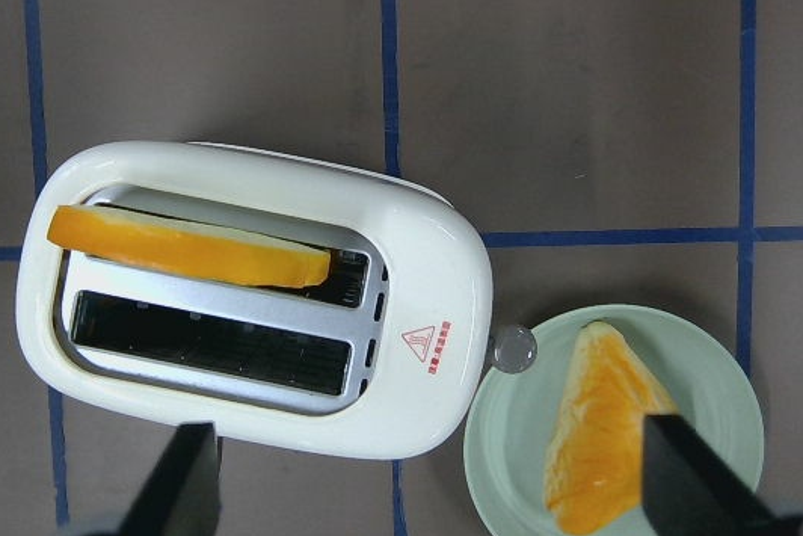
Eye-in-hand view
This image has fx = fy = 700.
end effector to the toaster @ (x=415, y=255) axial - 16.1 cm.
